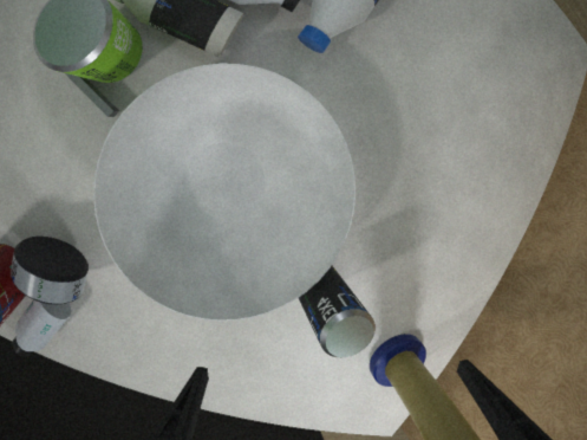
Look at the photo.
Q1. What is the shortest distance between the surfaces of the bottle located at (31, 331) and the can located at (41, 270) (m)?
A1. 0.026 metres

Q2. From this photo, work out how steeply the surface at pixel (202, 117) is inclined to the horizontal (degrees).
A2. 39 deg

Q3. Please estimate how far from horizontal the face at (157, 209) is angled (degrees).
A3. 38 deg

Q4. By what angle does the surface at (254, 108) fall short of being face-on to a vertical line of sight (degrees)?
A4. 43 deg

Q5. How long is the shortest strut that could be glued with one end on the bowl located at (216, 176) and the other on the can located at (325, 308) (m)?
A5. 0.008 metres

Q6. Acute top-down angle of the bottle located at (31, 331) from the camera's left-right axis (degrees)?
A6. 41 deg

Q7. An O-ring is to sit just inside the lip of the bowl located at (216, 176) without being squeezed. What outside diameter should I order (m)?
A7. 0.227 metres

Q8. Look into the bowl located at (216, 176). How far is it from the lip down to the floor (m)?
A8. 0.079 metres

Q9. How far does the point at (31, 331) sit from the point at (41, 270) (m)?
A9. 0.113 metres

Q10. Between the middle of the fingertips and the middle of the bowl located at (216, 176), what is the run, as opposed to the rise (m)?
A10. 0.039 metres

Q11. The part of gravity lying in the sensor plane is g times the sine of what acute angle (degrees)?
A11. 21 deg

